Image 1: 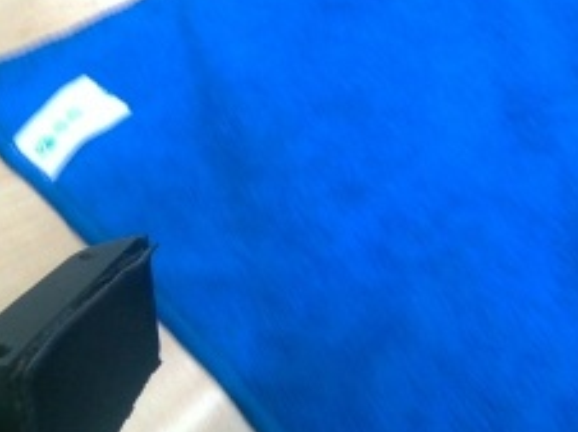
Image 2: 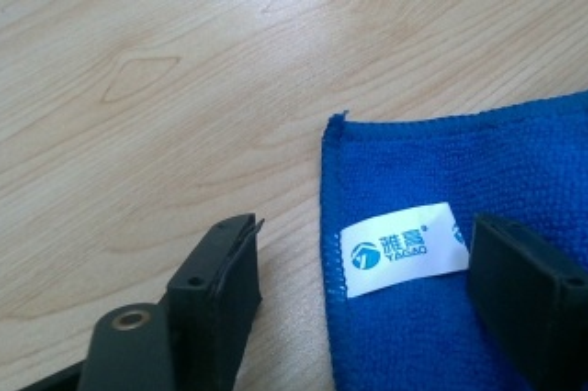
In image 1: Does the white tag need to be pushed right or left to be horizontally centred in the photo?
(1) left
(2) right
(2)
